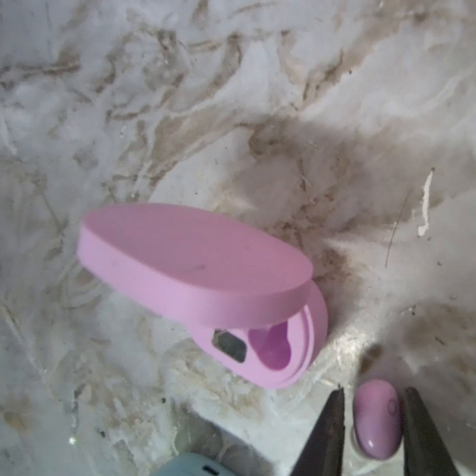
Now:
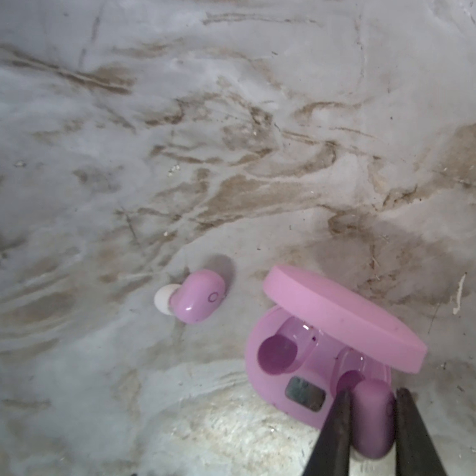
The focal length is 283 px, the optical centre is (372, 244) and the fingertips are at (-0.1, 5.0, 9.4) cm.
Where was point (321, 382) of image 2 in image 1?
[242, 334]
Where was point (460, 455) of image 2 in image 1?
[449, 428]
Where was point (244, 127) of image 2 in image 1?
[157, 59]
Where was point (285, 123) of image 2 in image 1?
[187, 35]
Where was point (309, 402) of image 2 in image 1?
[233, 352]
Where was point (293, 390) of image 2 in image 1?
[218, 340]
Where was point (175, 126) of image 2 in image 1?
[113, 85]
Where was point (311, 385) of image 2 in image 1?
[232, 336]
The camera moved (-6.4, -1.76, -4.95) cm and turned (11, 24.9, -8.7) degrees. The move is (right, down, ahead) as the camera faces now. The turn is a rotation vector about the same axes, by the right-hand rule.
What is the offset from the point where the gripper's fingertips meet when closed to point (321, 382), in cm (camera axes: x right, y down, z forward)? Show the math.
In image 1: (242, 334)
Lens distortion: small
Corrected for the turn = (242, 334) rotated by (-11, -24.9, 8.7) degrees = (-18, 411)
Parallax in x = -18 - 321 = -339 px
Pixels from centre = -18 - 372 = -390 px
Depth = (focal length · move right - pixels from centre · move ahead) / parallax = (283 · (-6.4) - (-390) · (-4.95)) / (-339) = (-1811.2 - 1930.5) / (-339) = -3741.7 / (-339) = 11.0 cm
Right of the camera ≈ -2.0 cm
Down from the camera ≈ 5.1 cm
From the fingertips = (right, down, depth) - fingertips = (-2.0, 5.1, 11.0) - (-0.1, 5.0, 9.4) = (-1.9, 0.1, 1.6) cm
Between the fingers? maybe
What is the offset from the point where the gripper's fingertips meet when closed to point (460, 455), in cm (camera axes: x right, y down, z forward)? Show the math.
In image 1: (449, 428)
Lens distortion: small
Corrected for the turn = (449, 428) rotated by (-11, -24.9, 8.7) degrees = (288, 519)
Parallax in x = 288 - 460 = -172 px
Pixels from centre = 288 - 372 = -84 px
Depth = (focal length · move right - pixels from centre · move ahead) / parallax = (283 · (-6.4) - (-84) · (-4.95)) / (-172) = (-1811.2 - 415.8) / (-172) = -2227 / (-172) = 12.9 cm
Right of the camera ≈ 4.1 cm
Down from the camera ≈ 9.0 cm
From the fingertips = (right, down, depth) - fingertips = (4.1, 9.0, 12.9) - (-0.1, 5.0, 9.4) = (4.2, 4.0, 3.5) cm
Between the fingers? no
